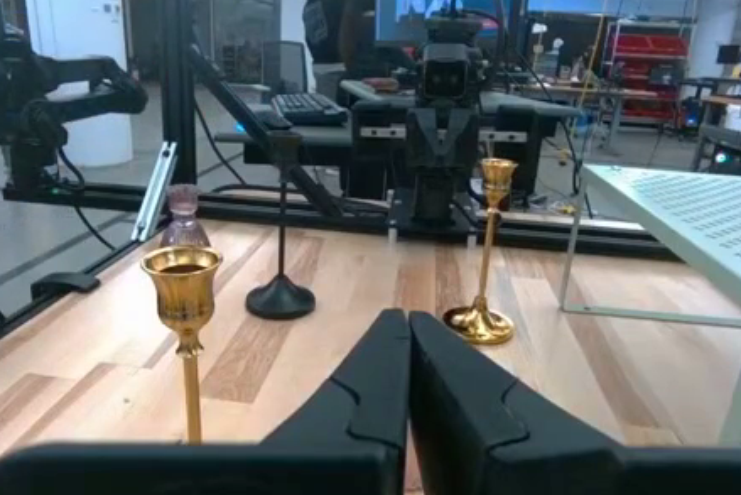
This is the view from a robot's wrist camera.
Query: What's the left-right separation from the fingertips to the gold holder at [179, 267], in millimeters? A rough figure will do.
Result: left: 86 mm
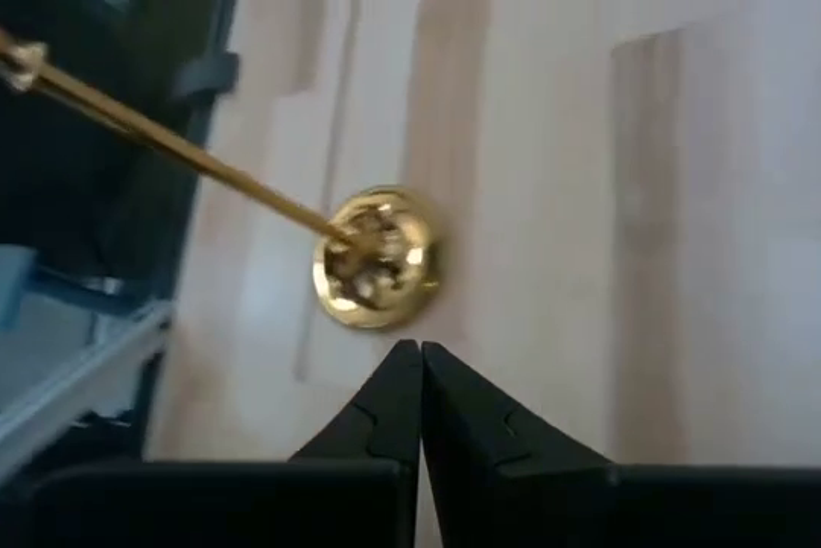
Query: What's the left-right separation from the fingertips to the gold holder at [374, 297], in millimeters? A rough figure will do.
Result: left: 10 mm
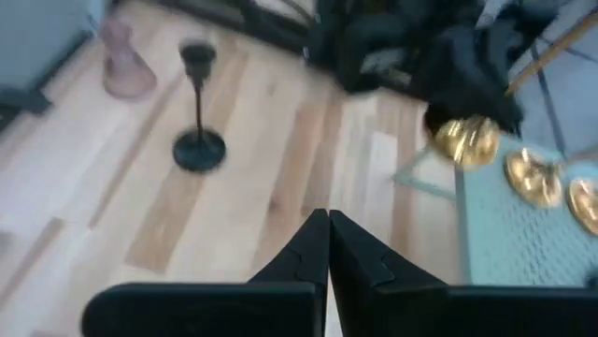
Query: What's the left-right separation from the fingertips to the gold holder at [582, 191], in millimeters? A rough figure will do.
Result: right: 295 mm
